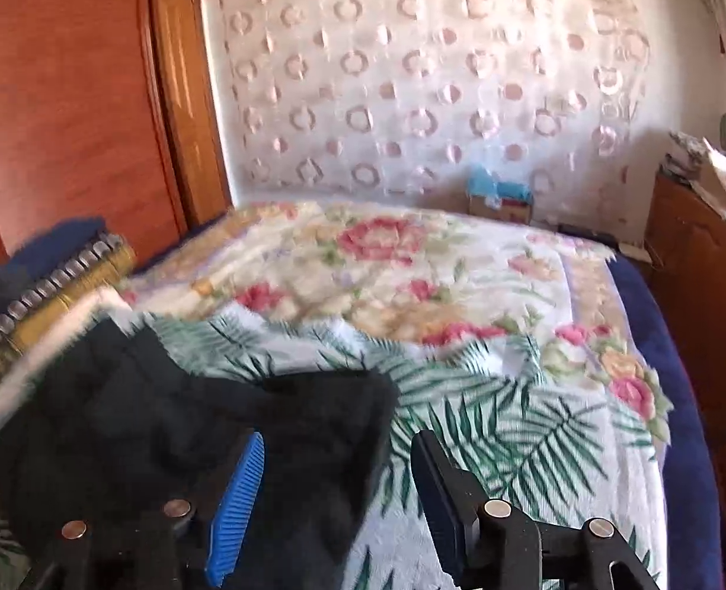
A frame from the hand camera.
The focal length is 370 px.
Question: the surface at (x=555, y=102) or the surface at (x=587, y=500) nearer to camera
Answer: surface at (x=587, y=500)

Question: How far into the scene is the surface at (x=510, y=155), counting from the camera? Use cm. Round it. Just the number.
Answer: 158

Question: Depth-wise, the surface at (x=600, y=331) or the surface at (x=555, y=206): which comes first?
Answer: surface at (x=600, y=331)

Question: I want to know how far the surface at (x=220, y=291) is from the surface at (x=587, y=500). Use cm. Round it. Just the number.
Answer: 85

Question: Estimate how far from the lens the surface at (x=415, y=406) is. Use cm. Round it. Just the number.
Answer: 23

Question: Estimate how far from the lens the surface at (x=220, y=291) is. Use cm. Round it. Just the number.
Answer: 85

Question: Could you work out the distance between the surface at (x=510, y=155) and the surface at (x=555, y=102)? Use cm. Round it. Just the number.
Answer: 36

